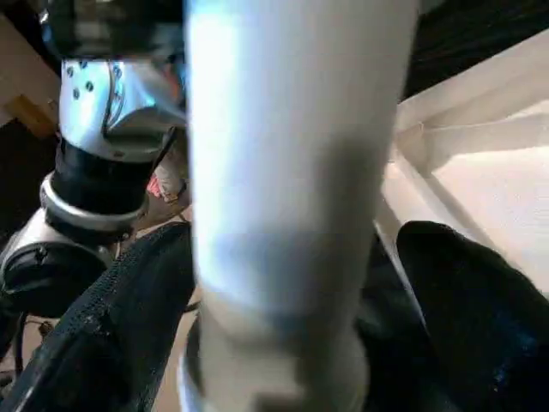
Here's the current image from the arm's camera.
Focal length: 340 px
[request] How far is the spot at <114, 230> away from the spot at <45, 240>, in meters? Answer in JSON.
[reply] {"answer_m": 0.039}
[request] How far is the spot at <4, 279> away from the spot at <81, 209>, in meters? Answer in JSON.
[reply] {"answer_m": 0.066}
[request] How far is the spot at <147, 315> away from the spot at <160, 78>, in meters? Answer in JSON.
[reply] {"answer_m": 0.124}
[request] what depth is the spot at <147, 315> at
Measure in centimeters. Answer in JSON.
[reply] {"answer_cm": 6.8}
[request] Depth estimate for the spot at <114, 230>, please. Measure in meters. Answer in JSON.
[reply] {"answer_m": 0.208}
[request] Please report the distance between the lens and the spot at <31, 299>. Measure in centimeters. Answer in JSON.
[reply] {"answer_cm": 20.5}
